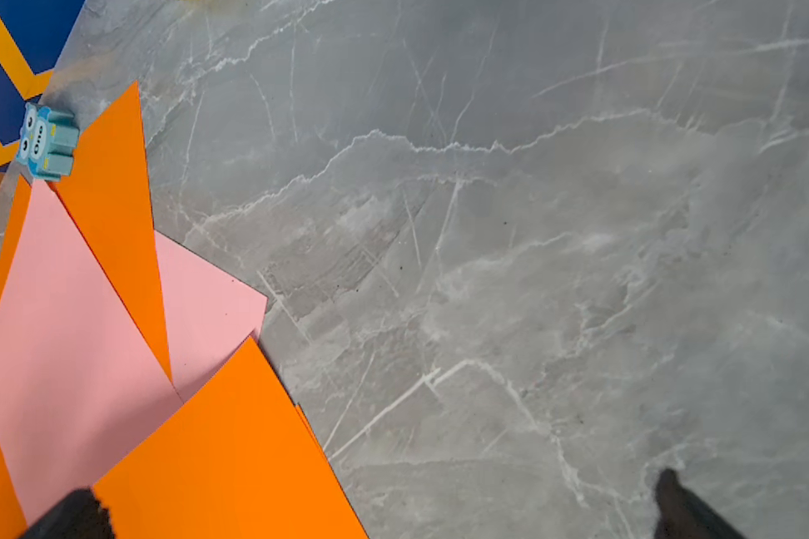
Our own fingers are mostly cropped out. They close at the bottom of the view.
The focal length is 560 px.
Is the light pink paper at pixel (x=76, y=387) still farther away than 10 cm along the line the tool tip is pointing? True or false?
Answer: True
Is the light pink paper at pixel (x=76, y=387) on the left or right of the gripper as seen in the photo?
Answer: Left
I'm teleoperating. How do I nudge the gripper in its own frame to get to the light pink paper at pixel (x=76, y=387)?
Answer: 23.0 cm left, then 21.7 cm down, then 25.3 cm forward
